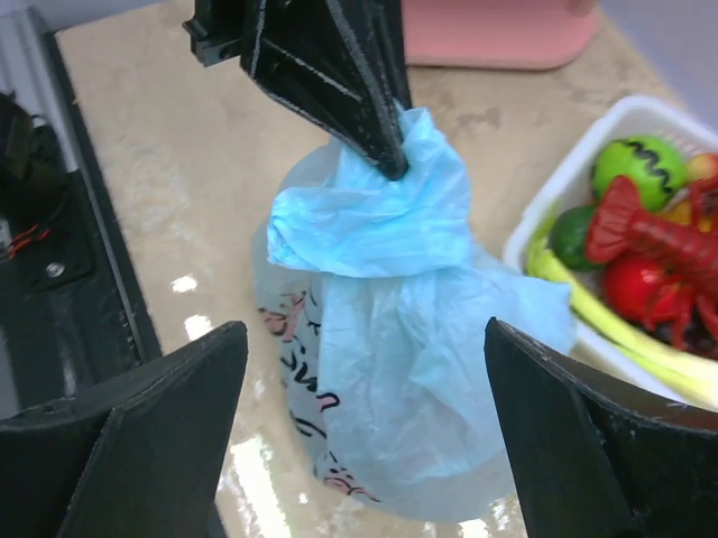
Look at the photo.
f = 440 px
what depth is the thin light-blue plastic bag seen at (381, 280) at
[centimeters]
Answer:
19.7 centimeters
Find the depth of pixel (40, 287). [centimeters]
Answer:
44.0 centimeters
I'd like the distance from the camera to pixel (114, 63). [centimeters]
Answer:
55.0 centimeters
